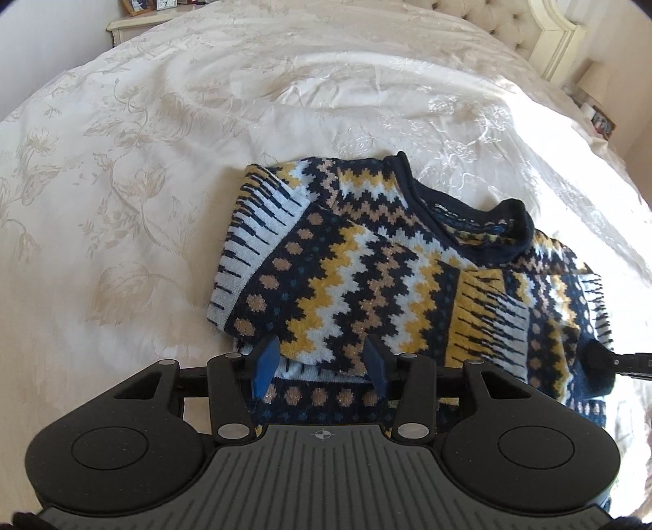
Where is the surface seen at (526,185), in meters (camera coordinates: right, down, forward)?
(0.292, -0.129, 0.357)

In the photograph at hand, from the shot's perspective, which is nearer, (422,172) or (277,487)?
(277,487)

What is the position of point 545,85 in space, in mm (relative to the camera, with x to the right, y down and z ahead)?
(983, -846, 886)

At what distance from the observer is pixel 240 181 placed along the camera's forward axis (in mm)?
256

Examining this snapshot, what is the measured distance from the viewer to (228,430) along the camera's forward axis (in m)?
0.061

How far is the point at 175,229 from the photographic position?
0.724 ft

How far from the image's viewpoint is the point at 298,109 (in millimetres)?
305

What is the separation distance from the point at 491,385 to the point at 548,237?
338mm

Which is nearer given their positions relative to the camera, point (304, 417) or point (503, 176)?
point (304, 417)

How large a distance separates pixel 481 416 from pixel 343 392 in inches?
5.08

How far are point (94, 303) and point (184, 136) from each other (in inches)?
7.48

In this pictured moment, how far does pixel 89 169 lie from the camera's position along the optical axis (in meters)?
0.225

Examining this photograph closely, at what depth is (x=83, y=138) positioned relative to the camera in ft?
0.804

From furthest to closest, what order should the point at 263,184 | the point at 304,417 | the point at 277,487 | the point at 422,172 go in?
the point at 422,172 → the point at 263,184 → the point at 304,417 → the point at 277,487

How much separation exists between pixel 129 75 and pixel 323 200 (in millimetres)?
360

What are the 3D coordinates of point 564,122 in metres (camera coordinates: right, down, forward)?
(0.726, -0.464, 0.620)

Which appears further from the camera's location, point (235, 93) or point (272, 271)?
point (235, 93)

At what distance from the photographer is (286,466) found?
5.2 centimetres

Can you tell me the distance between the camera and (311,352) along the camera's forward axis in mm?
178

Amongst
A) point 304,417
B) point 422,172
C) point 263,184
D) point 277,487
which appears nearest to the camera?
point 277,487

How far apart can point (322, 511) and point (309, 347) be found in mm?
139

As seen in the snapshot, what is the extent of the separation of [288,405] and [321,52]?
56.5cm

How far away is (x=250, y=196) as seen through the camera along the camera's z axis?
217mm
